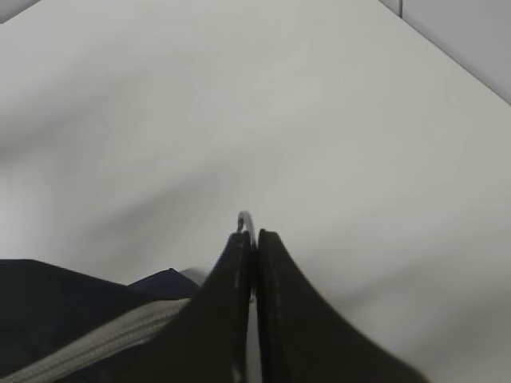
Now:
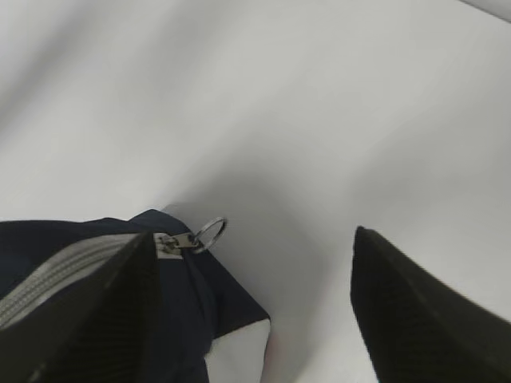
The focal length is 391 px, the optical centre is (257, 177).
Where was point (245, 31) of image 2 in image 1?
[341, 118]
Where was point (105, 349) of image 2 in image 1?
on the gripper
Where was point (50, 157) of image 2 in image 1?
[109, 167]
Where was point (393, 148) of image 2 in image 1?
[468, 289]
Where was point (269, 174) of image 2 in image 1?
[323, 265]
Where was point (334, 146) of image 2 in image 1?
[403, 263]
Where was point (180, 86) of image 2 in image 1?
[260, 146]
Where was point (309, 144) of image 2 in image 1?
[376, 250]
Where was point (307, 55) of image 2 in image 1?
[398, 162]
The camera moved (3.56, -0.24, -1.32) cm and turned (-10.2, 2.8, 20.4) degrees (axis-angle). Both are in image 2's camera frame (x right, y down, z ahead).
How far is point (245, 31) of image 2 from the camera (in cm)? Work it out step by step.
Same point in image 1: (341, 118)
Lens distortion: small
Without the rotation = (341, 118) rotated by (10.2, -2.8, -20.4) degrees = (286, 22)
Disparity in x = 286 - 245 = 41 px
Pixels from centre = 286 - 257 = 29 px
Depth = (focal length * move right - pixels from centre * move ahead) / disparity = (391 * 3.56 - 29 * (-1.32)) / 41 = (1391.96 - (-38.28)) / 41 = 1430.24 / 41 = 34.9 cm
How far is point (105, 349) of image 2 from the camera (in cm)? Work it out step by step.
Same point in image 1: it moves with the camera, so can't triangulate
Depth ~ 8.2 cm
